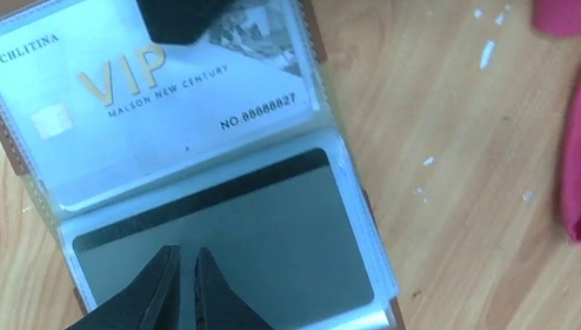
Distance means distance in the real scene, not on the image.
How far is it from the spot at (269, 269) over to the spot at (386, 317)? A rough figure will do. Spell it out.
Four centimetres.
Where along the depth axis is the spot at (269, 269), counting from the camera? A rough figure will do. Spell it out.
Sixteen centimetres.
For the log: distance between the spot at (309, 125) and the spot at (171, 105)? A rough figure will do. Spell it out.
Four centimetres.
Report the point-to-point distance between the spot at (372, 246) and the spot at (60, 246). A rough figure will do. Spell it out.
Ten centimetres.
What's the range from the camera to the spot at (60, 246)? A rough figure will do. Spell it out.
Sixteen centimetres.
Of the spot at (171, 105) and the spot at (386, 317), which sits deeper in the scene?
The spot at (386, 317).
